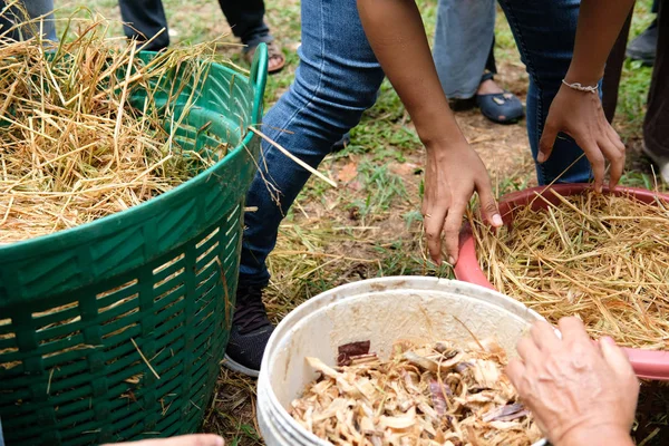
**Question:** How far does the camera sit from the black sandal near (500, 105)?
**Answer:** 2.5 meters.

**Question:** How far does the camera sit from the black sneaker near (248, 332)?
**Answer:** 1.7 meters.

**Question:** How far does the camera sit from the surface at (595, 137)?
**Answer:** 1.6 meters.

**Question:** How far does the camera sit from the surface at (386, 129)?
**Answer:** 2.4 meters.

**Question:** How far does the camera sit from the surface at (578, 207)?
**Answer:** 1.7 meters.

**Question:** How far does the camera sit from the surface at (667, 300)?
**Answer:** 1.5 meters.

**Question:** distance the black sneaker near (248, 332) and the black sandal near (500, 105)
**Answer:** 1.1 meters.

**Question:** how far between the surface at (595, 137) and the surface at (386, 129)
**Answer:** 0.9 meters.

